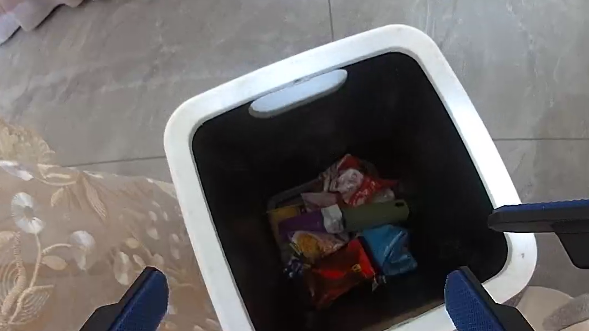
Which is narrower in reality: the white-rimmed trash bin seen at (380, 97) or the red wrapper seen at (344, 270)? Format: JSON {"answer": "red wrapper"}
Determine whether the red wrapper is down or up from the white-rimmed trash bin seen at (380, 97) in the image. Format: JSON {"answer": "down"}
